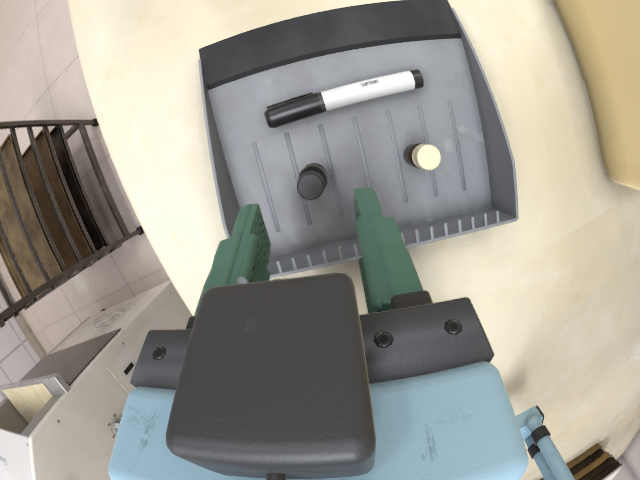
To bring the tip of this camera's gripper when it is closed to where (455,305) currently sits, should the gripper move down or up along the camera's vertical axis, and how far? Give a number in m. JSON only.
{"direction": "down", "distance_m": 0.029}

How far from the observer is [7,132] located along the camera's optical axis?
1023 mm

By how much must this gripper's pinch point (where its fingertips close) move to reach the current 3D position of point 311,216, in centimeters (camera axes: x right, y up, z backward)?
(-0.2, 0.9, -10.9)

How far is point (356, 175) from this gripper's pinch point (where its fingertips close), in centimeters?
11.3

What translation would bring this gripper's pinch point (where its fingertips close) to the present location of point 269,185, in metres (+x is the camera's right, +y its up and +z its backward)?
(-0.040, 0.037, -0.101)

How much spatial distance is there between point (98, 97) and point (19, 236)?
102.1 centimetres

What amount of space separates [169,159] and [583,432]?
1014mm

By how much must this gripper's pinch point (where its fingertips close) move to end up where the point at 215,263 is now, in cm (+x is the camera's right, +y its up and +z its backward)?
(-3.7, -2.1, 4.3)

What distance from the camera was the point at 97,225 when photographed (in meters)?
0.96

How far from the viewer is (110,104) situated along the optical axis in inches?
9.26

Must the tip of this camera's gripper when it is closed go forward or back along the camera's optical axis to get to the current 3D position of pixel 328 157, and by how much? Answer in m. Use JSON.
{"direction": "forward", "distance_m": 0.091}

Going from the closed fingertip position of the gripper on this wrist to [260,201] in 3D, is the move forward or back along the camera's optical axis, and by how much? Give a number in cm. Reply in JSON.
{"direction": "forward", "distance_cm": 10.6}

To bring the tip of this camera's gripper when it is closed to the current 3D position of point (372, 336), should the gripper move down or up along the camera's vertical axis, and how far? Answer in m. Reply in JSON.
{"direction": "down", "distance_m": 0.035}

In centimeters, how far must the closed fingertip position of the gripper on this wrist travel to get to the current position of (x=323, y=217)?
11.0

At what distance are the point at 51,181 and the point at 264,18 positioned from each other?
1179mm

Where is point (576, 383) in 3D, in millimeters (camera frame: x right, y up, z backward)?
(472, -264, -353)

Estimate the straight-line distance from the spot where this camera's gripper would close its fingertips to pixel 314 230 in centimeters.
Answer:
11.3

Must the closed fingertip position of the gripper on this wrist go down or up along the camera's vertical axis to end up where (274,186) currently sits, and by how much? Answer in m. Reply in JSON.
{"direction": "up", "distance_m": 0.036}

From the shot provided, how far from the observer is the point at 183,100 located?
0.24m

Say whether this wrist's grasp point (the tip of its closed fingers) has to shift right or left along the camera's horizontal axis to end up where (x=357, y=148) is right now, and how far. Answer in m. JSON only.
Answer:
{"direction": "right", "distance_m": 0.038}
